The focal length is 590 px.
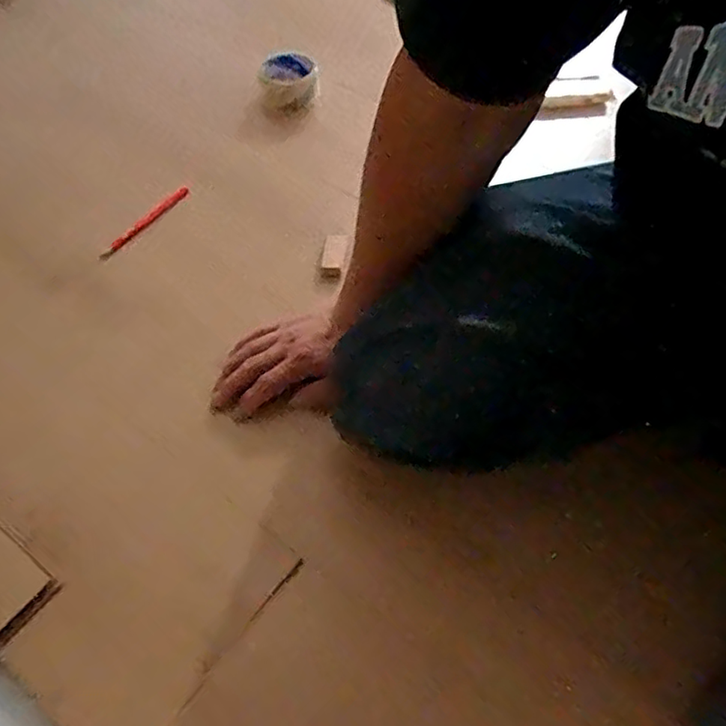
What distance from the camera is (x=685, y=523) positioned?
1.422 ft

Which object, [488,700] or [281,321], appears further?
[281,321]

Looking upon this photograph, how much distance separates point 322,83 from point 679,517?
0.785m

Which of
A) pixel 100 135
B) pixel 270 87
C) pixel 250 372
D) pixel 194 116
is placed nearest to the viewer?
pixel 250 372

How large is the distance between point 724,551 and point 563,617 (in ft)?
0.400

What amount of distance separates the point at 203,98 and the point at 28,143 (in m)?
0.296

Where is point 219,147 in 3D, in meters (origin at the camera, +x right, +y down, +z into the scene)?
(-0.201, -0.299, 0.813)

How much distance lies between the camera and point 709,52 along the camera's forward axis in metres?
0.247

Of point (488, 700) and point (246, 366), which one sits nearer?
point (488, 700)

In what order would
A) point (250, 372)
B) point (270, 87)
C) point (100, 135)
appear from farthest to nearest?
1. point (270, 87)
2. point (100, 135)
3. point (250, 372)

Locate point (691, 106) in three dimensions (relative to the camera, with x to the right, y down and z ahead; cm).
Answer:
(14.8, -11.6, 27.8)

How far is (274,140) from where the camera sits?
892 mm

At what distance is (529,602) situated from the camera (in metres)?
0.470

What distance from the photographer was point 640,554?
449 millimetres

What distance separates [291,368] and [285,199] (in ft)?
1.455

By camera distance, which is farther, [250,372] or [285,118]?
[285,118]

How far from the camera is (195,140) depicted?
79.0 centimetres

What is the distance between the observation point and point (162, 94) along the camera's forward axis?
2.437ft

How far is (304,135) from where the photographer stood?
36.24 inches

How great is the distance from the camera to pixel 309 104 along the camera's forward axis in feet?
3.007

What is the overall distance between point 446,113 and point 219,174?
1.601ft

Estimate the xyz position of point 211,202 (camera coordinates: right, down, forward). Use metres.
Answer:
(-0.213, -0.224, 0.820)

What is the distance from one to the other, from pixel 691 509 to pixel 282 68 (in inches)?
30.96
